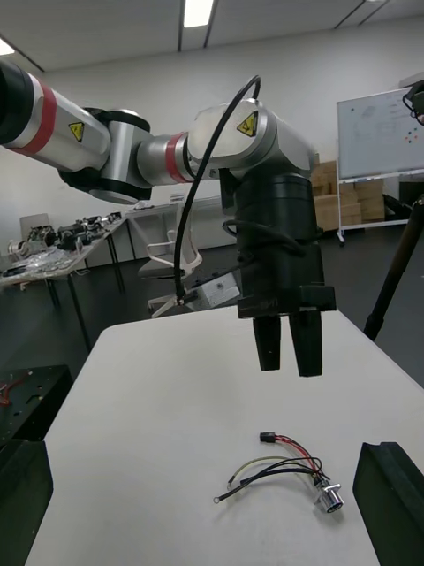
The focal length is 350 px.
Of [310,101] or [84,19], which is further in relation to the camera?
[310,101]

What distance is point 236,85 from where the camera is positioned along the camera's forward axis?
4.507 m

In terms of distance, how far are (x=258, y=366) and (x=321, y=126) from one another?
472.6 centimetres

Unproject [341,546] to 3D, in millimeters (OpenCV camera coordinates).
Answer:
(158, 309, 403)

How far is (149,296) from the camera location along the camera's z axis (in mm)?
3674

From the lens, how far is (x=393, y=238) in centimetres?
440.6

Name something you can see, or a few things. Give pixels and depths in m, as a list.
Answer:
- small black plug [268,437]: 0.577 m

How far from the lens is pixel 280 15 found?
387.4 centimetres

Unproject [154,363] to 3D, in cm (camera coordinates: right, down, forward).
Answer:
(-13.6, 20.5, 89.2)

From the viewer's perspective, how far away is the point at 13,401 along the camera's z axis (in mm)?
1869

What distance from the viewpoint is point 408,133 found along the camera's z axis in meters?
4.082

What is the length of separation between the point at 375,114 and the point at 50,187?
423.6 centimetres

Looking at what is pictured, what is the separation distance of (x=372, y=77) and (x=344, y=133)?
1065 millimetres

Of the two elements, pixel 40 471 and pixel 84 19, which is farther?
pixel 84 19

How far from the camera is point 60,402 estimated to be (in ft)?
6.548

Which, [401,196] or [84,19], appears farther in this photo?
[401,196]

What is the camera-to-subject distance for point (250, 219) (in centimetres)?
35.6

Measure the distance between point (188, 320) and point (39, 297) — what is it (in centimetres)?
369.3
